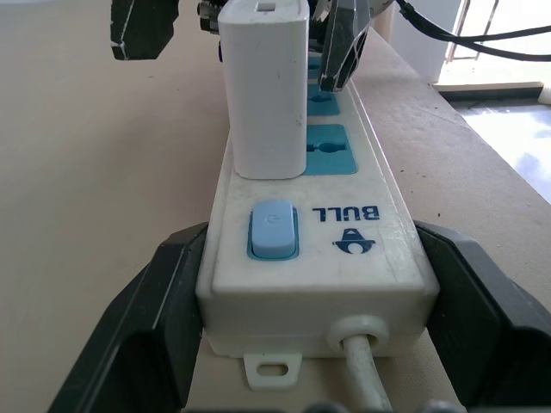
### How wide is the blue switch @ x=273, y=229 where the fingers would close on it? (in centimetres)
1.2 centimetres.

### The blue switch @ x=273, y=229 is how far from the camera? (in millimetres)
87 millimetres.

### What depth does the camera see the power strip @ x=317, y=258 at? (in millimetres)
84 millimetres.

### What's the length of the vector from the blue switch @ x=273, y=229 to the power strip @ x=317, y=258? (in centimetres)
1.3 centimetres.

